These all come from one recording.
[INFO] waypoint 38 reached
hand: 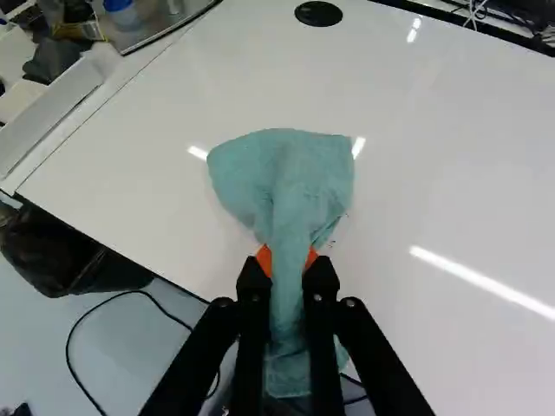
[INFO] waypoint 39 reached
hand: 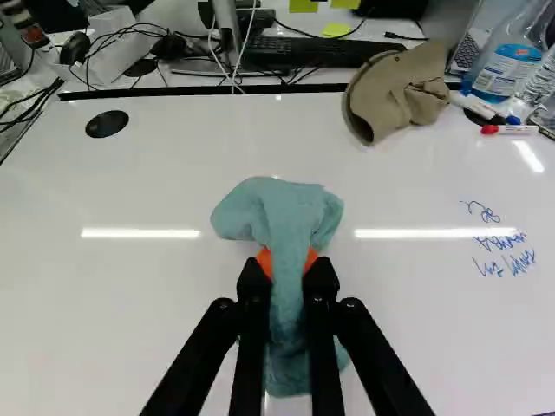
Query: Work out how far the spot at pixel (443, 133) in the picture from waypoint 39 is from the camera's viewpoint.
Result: approximately 42.0 centimeters
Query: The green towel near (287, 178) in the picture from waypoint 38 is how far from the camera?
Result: approximately 16.2 centimeters
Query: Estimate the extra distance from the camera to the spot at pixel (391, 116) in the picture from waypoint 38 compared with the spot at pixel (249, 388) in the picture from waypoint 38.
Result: approximately 19.5 centimeters
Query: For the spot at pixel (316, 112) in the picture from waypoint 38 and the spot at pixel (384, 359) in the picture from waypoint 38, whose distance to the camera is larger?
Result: the spot at pixel (316, 112) in the picture from waypoint 38
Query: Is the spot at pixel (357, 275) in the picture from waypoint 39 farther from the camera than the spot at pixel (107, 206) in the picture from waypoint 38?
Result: yes
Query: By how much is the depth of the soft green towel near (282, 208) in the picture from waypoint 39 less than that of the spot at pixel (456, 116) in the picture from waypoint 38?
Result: 13.1 centimeters
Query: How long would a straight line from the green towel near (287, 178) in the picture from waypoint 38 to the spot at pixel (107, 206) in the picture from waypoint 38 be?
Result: approximately 20.9 centimeters
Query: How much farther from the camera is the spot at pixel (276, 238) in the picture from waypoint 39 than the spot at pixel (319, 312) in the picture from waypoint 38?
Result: 2.1 centimeters
